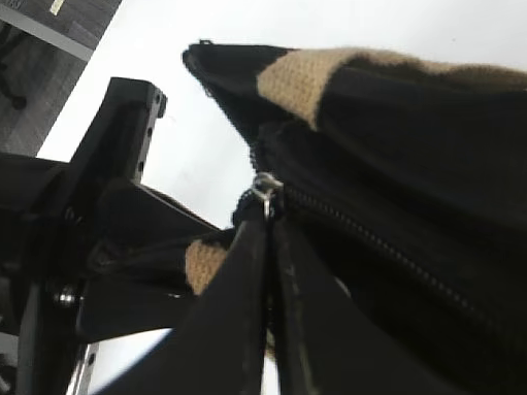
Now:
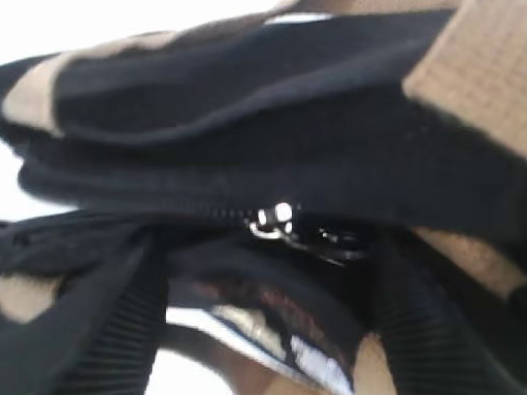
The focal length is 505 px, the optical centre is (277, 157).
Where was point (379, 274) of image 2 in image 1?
on the gripper
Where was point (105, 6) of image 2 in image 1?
[296, 34]
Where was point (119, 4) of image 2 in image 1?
[311, 35]
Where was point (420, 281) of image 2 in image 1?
on the gripper
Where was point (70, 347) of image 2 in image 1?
on the gripper
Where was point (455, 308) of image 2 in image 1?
on the gripper
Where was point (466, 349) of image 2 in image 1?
on the gripper
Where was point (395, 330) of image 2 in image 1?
on the gripper
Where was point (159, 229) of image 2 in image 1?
on the gripper
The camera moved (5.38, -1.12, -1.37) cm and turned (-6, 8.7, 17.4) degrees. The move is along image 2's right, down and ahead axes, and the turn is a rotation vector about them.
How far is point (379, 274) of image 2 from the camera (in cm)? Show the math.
Same point in image 1: it moves with the camera, so can't triangulate
Depth ~ 11.4 cm
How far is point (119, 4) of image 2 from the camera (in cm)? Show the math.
Same point in image 1: (311, 35)
Lens distortion: small
Corrected for the turn = (311, 35) rotated by (6, -8.7, -17.4) degrees = (187, -16)
Disparity in x = 187 - 119 = 68 px
Pixels from centre = 187 - 277 = -90 px
Depth = (focal length * move right - pixels from centre * move ahead) / disparity = (505 * 5.38 - (-90) * (-1.37)) / 68 = (2716.9 - 123.3) / 68 = 2593.6 / 68 = 38.1 cm
